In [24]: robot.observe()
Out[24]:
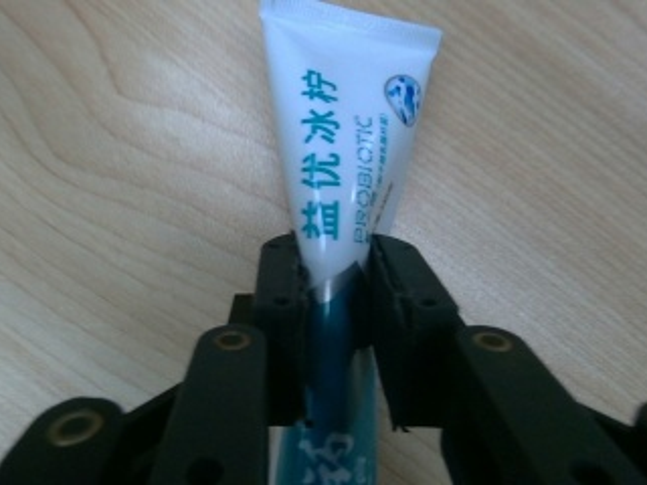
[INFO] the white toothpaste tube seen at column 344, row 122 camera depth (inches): 3.5
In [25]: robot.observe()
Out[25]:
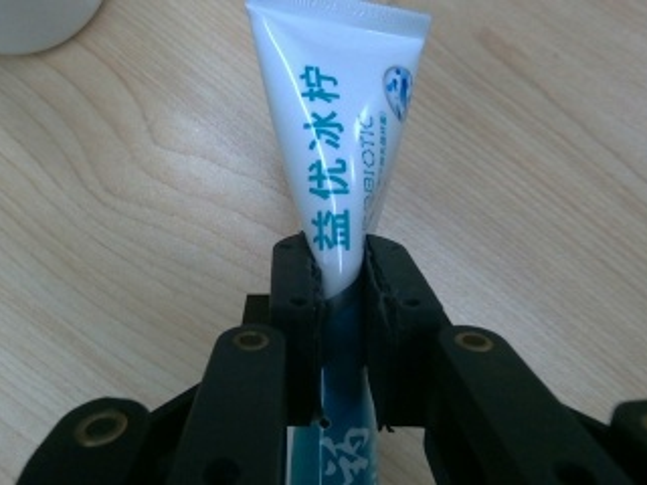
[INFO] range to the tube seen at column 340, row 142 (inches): 3.4
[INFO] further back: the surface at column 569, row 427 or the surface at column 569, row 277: surface at column 569, row 277
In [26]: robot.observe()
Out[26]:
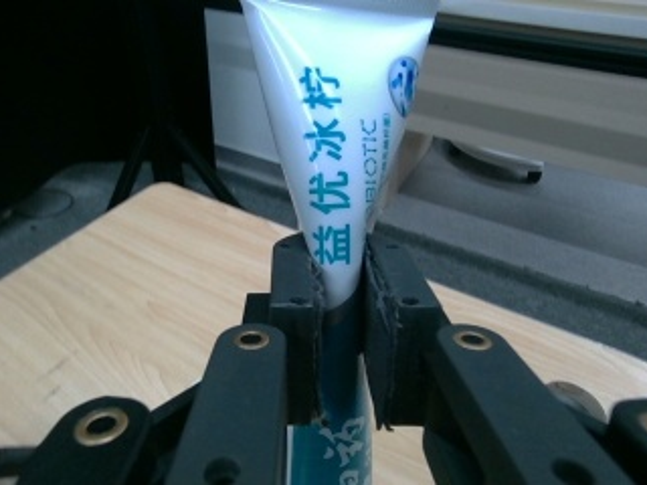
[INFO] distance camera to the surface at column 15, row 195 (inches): 54.1
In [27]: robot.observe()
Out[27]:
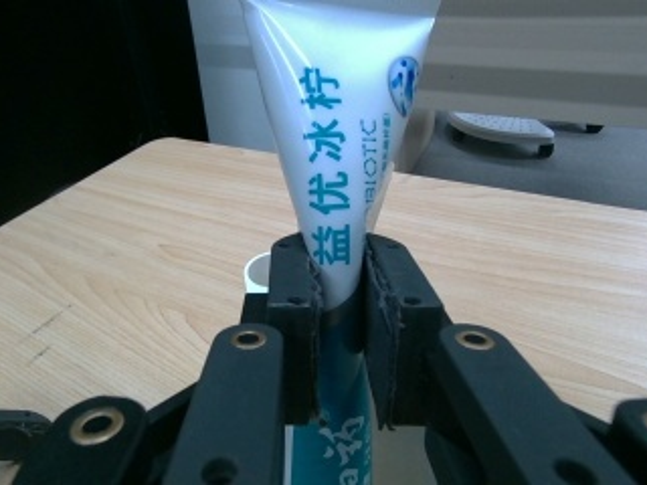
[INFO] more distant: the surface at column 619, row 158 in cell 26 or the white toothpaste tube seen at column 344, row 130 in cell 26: surface at column 619, row 158 in cell 26
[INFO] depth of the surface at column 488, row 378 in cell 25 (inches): 2.5
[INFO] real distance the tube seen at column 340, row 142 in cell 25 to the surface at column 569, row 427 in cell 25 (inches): 2.3
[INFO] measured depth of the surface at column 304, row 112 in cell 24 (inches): 3.4
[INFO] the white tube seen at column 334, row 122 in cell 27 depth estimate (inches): 3.4
